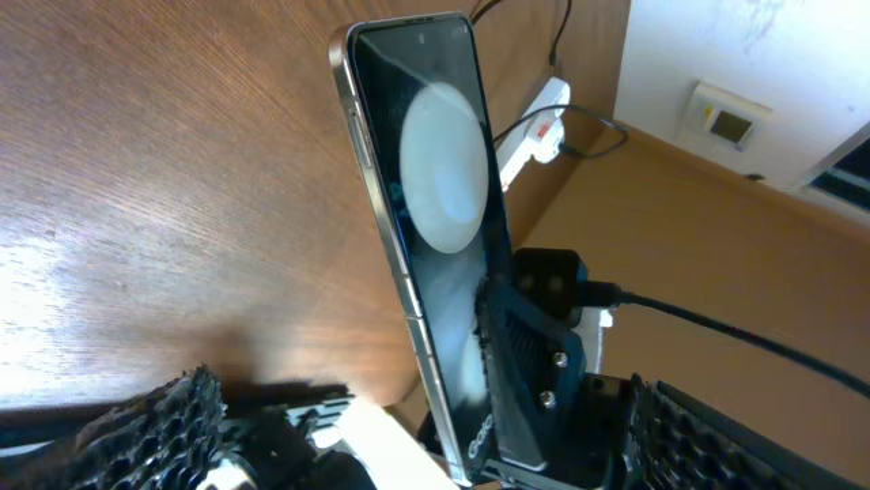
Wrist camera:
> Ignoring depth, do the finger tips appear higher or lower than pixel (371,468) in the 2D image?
The finger tips are higher in the 2D image.
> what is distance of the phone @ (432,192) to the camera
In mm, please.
Roughly 143 millimeters.
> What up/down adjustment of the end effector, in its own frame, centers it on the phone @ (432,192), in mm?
Go 25 millimeters up.
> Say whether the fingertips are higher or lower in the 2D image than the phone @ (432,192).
The fingertips are lower in the 2D image.
